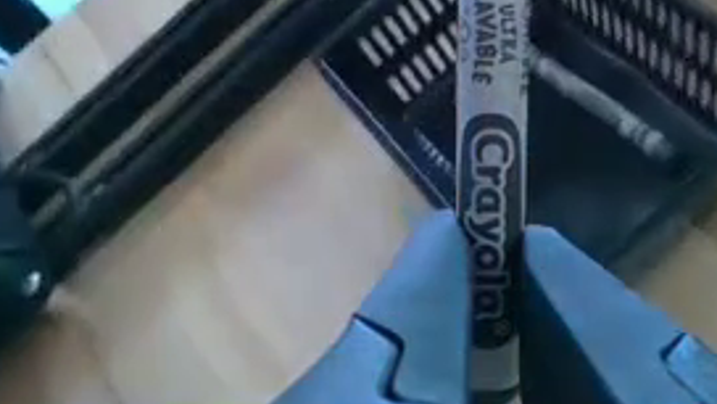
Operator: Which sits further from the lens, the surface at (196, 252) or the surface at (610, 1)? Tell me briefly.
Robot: My answer is the surface at (196, 252).
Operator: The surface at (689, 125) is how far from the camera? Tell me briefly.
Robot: That's 0.31m.
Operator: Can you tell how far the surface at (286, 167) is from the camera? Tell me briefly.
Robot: Around 0.40m.
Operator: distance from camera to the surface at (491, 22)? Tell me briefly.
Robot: Its depth is about 0.09m.
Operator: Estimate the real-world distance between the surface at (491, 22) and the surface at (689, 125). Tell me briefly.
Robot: Looks like 0.24m.
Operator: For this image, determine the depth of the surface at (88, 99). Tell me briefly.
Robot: Around 0.46m.
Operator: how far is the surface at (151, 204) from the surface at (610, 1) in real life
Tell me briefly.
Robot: Estimated: 0.24m.
